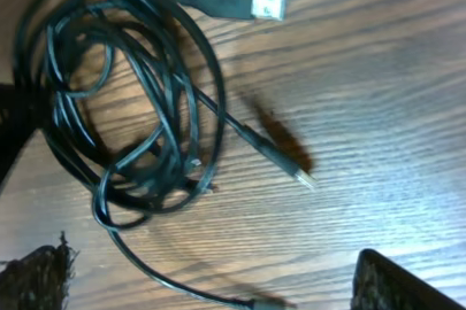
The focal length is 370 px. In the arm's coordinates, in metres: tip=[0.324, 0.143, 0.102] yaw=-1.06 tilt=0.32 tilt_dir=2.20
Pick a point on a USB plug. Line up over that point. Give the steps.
USB plug: pixel (229, 0)
Where the gripper would land: (284, 105)
Error right in the picture ≈ -0.029 m
Error up in the picture ≈ 0.050 m
Picture right, in the arm's axes = (cos(yaw), sin(yaw)) = (cos(-1.06), sin(-1.06)) = (0.489, -0.872)
Picture up, in the arm's axes = (-sin(yaw), cos(yaw)) = (0.872, 0.489)
Move = error right * picture right + error up * picture up = -0.029 * (0.489, -0.872) + 0.050 * (0.872, 0.489) = (0.029, 0.050) m
Goal = tip + move = (0.324, 0.143) + (0.029, 0.050) = (0.353, 0.193) m
Length of the move = sqrt(0.029^2 + 0.050^2) = 0.058 m
Lined up to begin with (within 0.02 m)? 0.058 >= 0.02, so no
